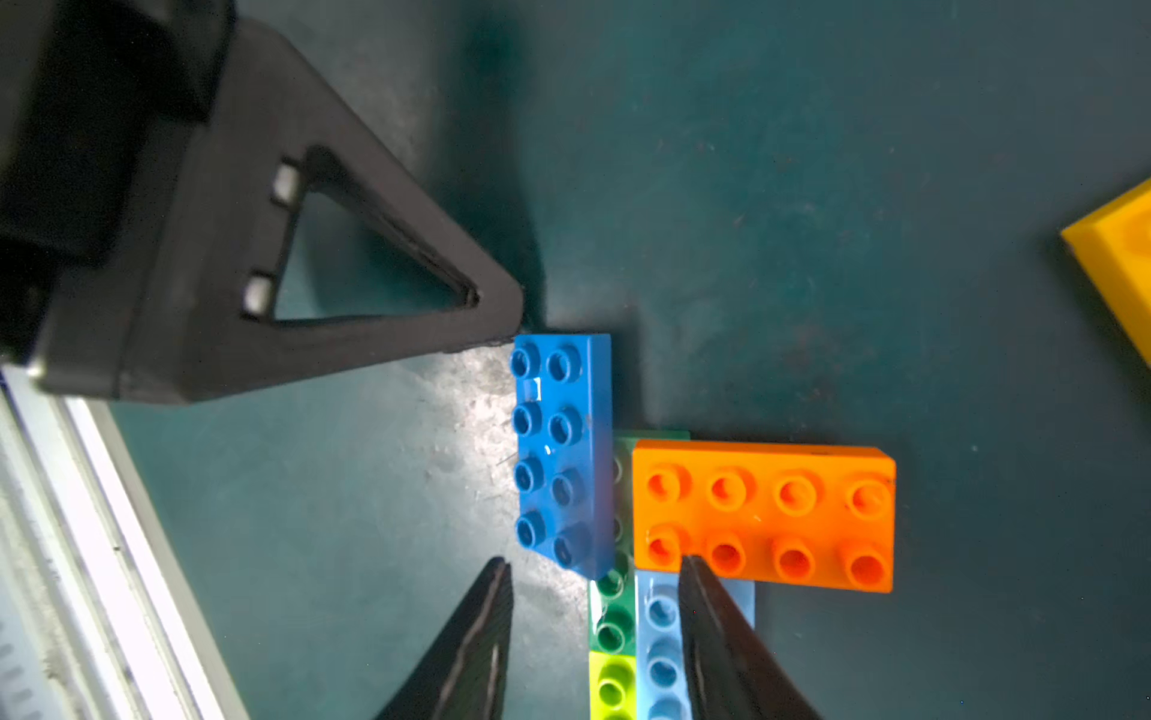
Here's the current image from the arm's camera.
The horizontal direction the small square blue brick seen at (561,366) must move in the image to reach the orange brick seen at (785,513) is right.
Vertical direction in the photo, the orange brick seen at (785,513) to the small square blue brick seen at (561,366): up.
